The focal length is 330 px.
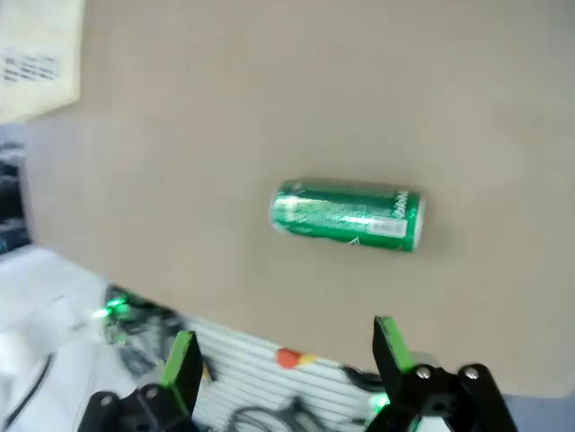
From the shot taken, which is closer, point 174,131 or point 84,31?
point 174,131

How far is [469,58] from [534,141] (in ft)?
0.309

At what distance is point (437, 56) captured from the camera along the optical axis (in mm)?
243

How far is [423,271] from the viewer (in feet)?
0.986

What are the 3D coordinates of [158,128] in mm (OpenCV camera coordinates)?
(-180, -128, 402)

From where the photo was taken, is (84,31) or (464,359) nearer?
(464,359)

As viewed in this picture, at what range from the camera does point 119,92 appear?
424 millimetres

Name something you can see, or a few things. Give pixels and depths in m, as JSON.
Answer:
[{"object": "can", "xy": [346, 214], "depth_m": 0.270}]

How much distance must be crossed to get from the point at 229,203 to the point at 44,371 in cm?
151.7

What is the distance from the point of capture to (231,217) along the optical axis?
0.383m

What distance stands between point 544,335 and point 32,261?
210.9 cm

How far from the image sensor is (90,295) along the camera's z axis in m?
0.718

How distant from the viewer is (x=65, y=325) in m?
0.632

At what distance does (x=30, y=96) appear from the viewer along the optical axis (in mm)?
387

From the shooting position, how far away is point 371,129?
11.37 inches

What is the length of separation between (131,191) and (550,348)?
598 mm

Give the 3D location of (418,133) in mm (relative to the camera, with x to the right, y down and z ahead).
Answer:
(116, -81, 271)
